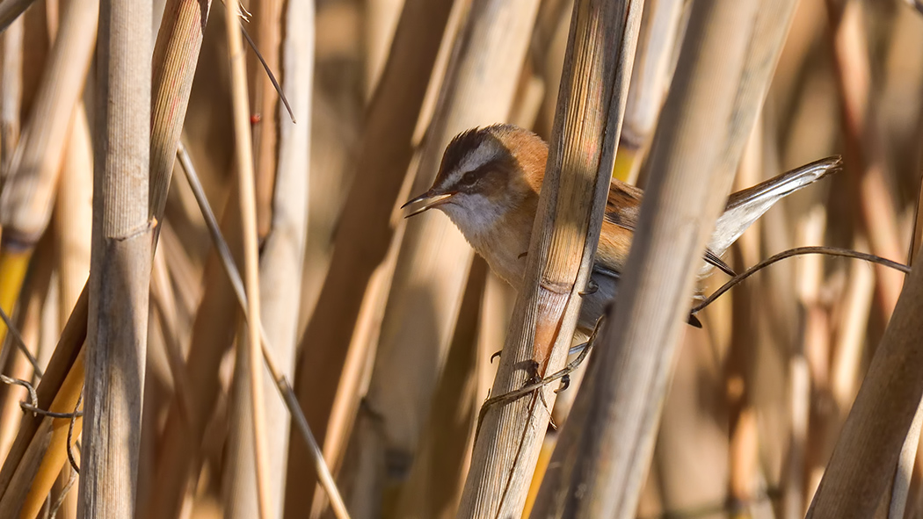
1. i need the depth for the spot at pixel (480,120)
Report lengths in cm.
Roughly 30.3 cm.
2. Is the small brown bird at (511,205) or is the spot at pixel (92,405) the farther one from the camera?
That would be the small brown bird at (511,205).
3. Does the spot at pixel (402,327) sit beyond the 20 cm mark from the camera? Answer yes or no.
Yes.
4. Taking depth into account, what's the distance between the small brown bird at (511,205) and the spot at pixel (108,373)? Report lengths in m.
Around 0.143 m, point to point.
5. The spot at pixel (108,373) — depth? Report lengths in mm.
Roughly 206 mm from the viewpoint.
